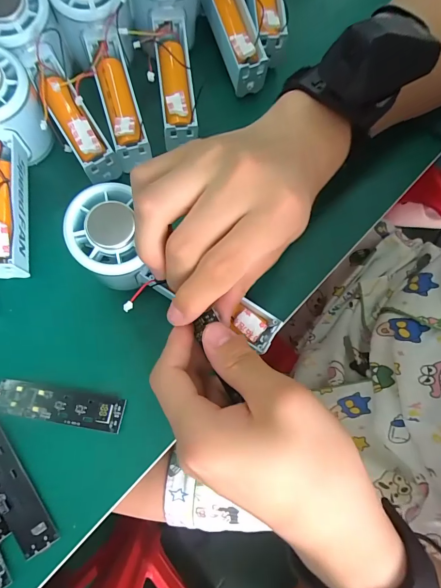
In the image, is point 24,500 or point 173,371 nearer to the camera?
point 173,371

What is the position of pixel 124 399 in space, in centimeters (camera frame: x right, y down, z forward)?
(-7.0, 7.7, 22.7)

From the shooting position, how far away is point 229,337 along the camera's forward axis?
0.179 metres

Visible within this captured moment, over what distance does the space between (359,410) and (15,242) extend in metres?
0.357

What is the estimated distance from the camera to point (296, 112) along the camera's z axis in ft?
0.731

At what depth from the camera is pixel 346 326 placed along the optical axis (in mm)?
390

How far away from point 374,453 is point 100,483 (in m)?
0.284

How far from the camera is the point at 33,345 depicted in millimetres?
238

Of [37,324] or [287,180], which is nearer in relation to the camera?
[287,180]

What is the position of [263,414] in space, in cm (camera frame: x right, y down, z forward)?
(1.9, 5.5, 14.3)

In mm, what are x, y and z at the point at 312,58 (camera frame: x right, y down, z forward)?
(126, -322, 500)

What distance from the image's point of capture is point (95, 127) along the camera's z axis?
0.253m

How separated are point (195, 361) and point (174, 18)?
268mm

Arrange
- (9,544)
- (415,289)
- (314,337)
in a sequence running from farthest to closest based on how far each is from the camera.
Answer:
(314,337)
(415,289)
(9,544)

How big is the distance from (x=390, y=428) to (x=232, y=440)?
25.0 centimetres

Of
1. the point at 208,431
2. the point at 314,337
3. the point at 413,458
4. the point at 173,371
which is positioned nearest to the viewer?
the point at 208,431

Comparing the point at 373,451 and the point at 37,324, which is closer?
the point at 37,324

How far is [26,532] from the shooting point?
0.638 ft

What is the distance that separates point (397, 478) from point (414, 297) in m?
0.180

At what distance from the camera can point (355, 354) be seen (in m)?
0.376

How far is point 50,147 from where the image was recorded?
0.281 m

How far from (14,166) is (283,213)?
20.1 centimetres

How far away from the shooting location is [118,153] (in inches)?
10.03
